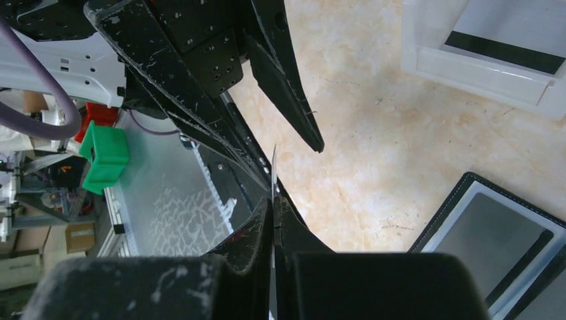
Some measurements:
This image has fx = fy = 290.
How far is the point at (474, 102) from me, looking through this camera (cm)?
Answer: The estimated depth of the point at (474, 102) from the camera is 24.7 cm.
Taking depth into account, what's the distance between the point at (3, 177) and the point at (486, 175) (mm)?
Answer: The vector from the point at (3, 177) to the point at (486, 175) has a length of 3415 mm.
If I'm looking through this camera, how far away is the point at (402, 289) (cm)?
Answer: The point at (402, 289) appears at a camera distance of 3.1 cm.
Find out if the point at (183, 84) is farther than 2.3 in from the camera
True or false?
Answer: True
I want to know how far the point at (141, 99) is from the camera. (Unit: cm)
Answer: In this image, the depth of the point at (141, 99) is roughly 40.3 cm.
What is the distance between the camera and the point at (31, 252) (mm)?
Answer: Relative to the camera, the point at (31, 252) sits at a depth of 3364 mm.
